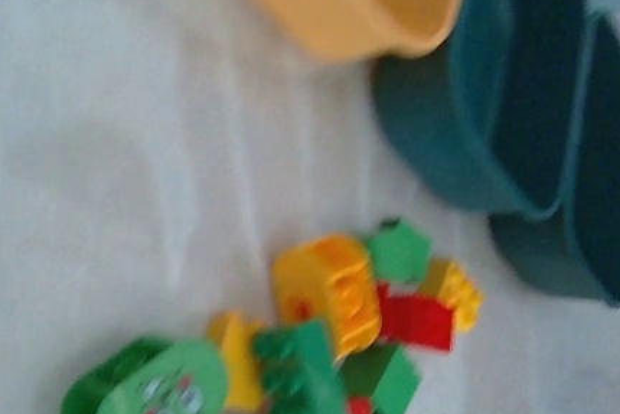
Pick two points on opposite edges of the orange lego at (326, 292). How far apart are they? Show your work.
Real size ≈ 6.0 cm
Edge pixels: (316, 241), (339, 357)
Apparent size = sqrt((339 - 316)^2 + (357 - 241)^2) = 118 px
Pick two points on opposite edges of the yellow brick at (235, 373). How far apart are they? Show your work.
Real size ≈ 4.5 cm
Edge pixels: (232, 311), (238, 408)
Apparent size = sqrt((238 - 232)^2 + (408 - 311)^2) = 97 px
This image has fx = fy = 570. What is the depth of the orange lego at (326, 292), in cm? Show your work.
Depth = focal length * real size / apparent size = 570 * 6.0 / 118 = 29.0 cm
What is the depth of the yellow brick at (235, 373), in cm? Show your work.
Depth = focal length * real size / apparent size = 570 * 4.5 / 97 = 26.4 cm
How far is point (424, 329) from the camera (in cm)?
35.5
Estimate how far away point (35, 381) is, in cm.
21.5
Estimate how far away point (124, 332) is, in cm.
24.1
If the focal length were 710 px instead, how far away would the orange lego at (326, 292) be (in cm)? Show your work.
Depth = focal length * real size / apparent size = 710 * 6.0 / 118 = 36.1 cm
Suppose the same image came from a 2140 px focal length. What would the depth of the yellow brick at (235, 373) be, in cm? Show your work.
Depth = focal length * real size / apparent size = 2140 * 4.5 / 97 = 99.3 cm
